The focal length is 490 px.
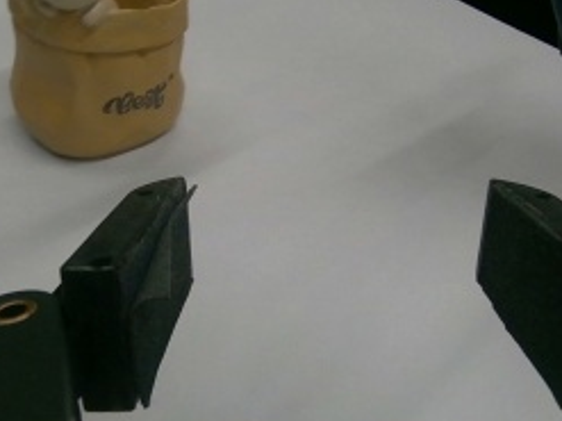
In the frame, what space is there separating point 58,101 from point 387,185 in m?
0.180

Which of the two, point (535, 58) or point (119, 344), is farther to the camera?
point (535, 58)

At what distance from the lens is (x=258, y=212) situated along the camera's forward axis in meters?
0.250

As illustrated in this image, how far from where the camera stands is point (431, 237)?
0.868 feet

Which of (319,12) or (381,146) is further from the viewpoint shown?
(319,12)

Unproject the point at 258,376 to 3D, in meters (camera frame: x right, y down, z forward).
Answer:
(-0.008, 0.062, 0.188)

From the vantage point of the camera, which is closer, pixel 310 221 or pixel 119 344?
pixel 119 344

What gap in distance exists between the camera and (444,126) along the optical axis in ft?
1.151

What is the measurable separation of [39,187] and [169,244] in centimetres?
17.0

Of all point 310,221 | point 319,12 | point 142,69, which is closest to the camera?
point 142,69

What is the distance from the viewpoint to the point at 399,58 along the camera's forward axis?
0.416 metres

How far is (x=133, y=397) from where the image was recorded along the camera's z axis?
2.95 inches

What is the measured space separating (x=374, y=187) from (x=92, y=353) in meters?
0.230

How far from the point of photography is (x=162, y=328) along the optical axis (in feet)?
0.277

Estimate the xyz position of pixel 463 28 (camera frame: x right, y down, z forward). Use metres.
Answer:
(0.189, -0.189, 0.500)

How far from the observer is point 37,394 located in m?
0.055

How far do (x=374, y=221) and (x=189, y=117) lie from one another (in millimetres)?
125

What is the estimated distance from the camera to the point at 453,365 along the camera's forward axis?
211mm

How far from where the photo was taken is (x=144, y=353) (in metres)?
0.076

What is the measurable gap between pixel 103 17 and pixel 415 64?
0.945 feet

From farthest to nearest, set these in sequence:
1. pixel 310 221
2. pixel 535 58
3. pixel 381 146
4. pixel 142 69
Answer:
pixel 535 58 → pixel 381 146 → pixel 310 221 → pixel 142 69

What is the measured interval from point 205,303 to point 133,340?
13.4 centimetres

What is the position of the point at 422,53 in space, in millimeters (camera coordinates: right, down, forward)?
(126, -140, 431)
